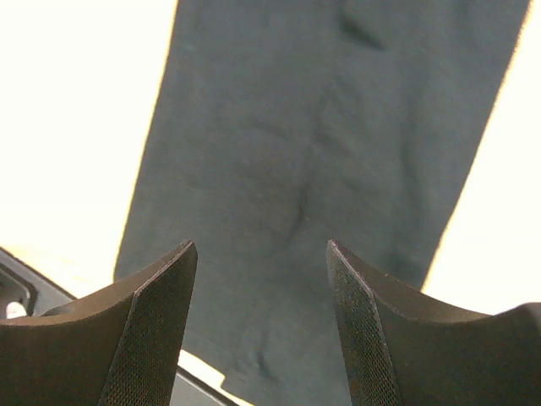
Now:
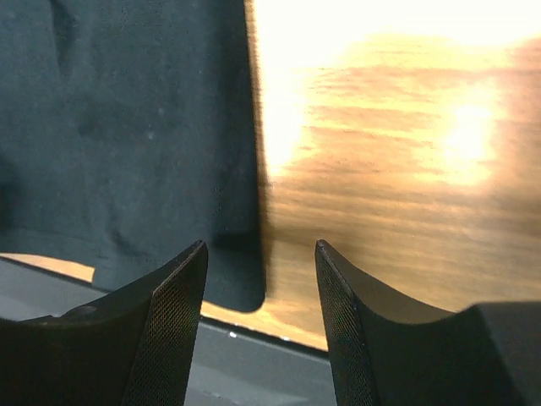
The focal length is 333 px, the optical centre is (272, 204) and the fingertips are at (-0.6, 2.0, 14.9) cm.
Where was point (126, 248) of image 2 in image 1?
[265, 371]
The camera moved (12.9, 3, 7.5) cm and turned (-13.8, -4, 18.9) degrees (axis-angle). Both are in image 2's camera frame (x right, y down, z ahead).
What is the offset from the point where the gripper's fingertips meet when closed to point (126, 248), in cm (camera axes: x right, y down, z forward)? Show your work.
In image 1: (265, 371)
Lens distortion: small
Corrected for the turn = (265, 371) rotated by (13.8, 4, -18.9) degrees = (325, 272)
Parallax in x = 325 - 126 = 199 px
Pixels from centre = 325 - 272 = 53 px
Depth = (focal length · move right - pixels from centre · move ahead) / parallax = (333 · 12.9 - 53 · 7.5) / 199 = (4295.7 - 397.5) / 199 = 3898.2 / 199 = 19.6 cm
Right of the camera = (x - centre x) · depth / focal length = (126 - 272) · 19.6 / 333 = -8.6 cm
Down from the camera = (y - centre y) · depth / focal length = (248 - 204) · 19.6 / 333 = 2.6 cm
From the fingertips = (right, down, depth) - fingertips = (-8.6, 2.6, 19.6) - (-0.6, 2.0, 14.9) = (-8.0, 0.6, 4.7) cm
Is that point where the fingertips would close? no
